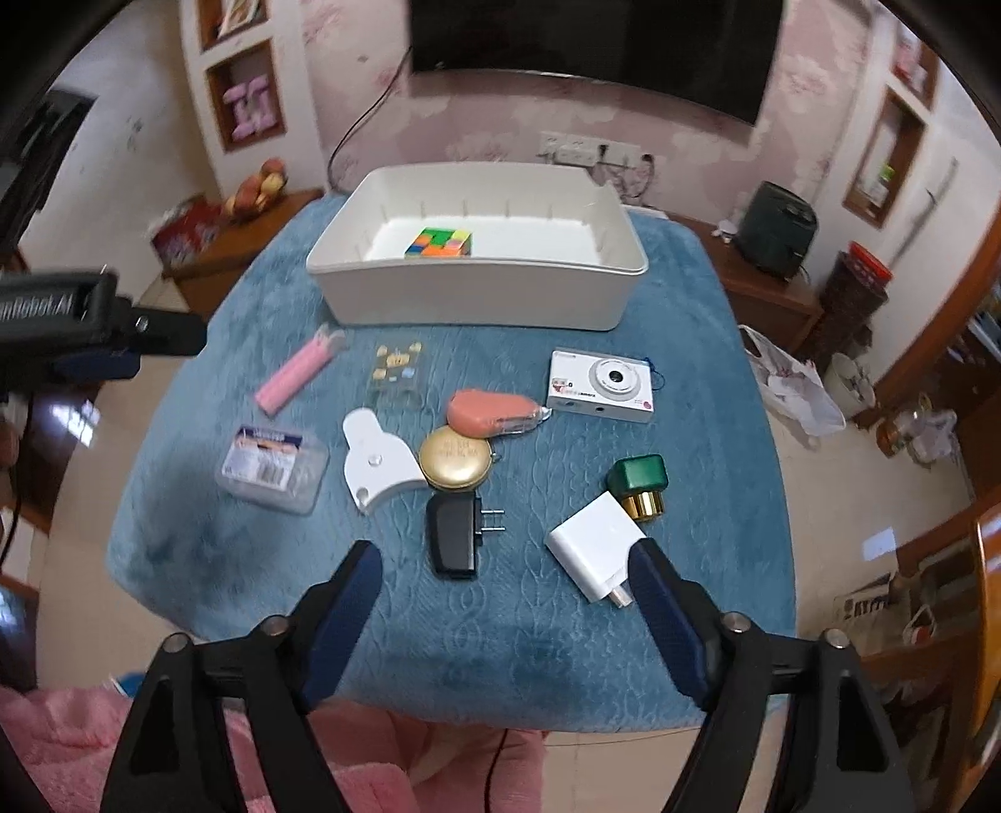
Prompt: Tell which is farther away: the gold disc or the white bin.
Options: the white bin | the gold disc
Response: the white bin

Prompt: Can you estimate how far the green-capped bottle at (637, 486) is from the white charger at (595, 543)? A rough figure will do.
Response: 5 centimeters

Prompt: How wide does the gold disc measure?
Options: 5 centimeters | 3 centimeters
Response: 5 centimeters

Prompt: What's the straight distance from the colourful cube at (438, 243) over to the black plug at (454, 540)?
Options: 29 centimeters | 15 centimeters
Response: 29 centimeters

Prompt: For this image, determine the depth of the black plug.
Options: 128 centimeters | 24 centimeters | 74 centimeters | 42 centimeters
Response: 24 centimeters

Prompt: What is the longest measurement of the pink case?
Options: 57 centimeters | 29 centimeters | 7 centimeters | 15 centimeters
Response: 7 centimeters

